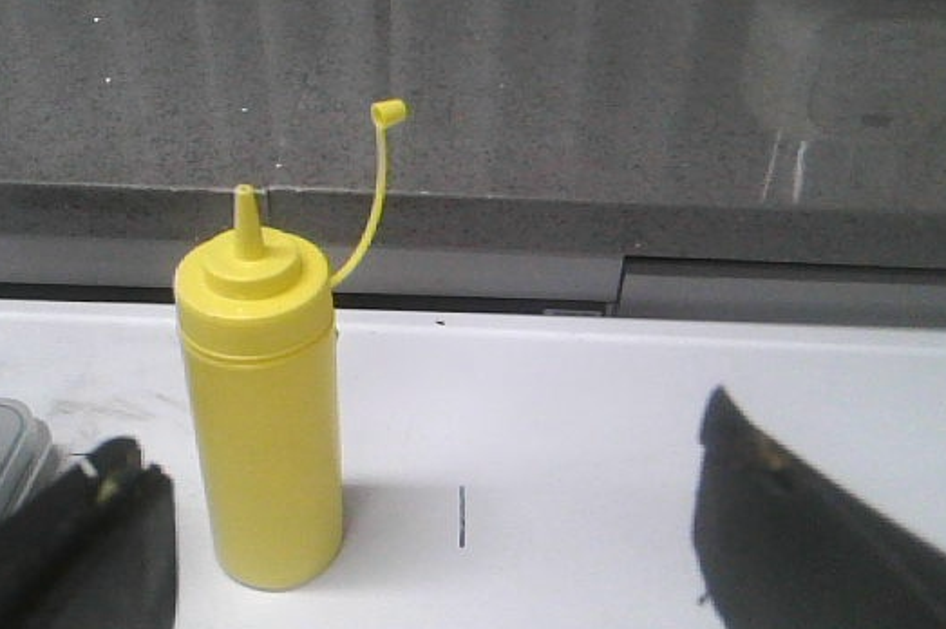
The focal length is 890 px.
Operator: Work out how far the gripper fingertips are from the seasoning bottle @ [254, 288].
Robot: I estimate 0.225 meters.
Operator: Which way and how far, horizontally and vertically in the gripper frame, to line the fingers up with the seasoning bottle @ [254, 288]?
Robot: The gripper should go 0.063 meters to the left and 0.059 meters down.
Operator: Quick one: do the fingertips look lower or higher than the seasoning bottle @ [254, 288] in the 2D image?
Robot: In the 2D image, the fingertips appear lower than the seasoning bottle @ [254, 288].
